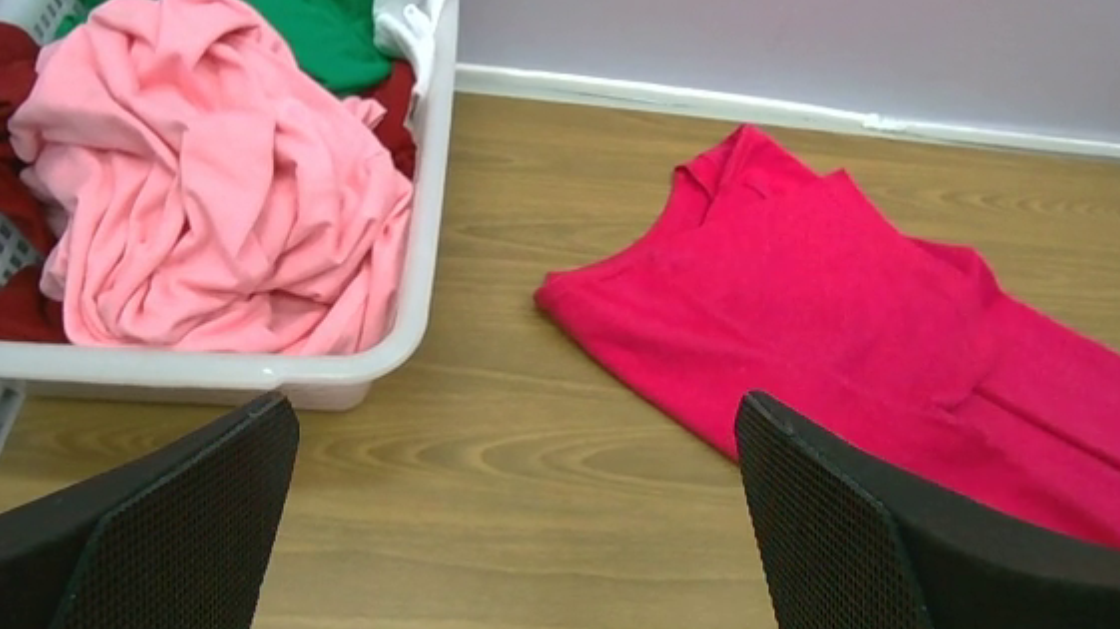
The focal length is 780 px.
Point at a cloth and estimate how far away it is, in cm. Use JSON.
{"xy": [234, 204], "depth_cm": 36.2}
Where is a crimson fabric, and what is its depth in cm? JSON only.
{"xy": [771, 282], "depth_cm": 52.9}
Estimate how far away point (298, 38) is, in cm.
45.3
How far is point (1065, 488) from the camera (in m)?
0.466
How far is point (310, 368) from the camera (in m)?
0.343
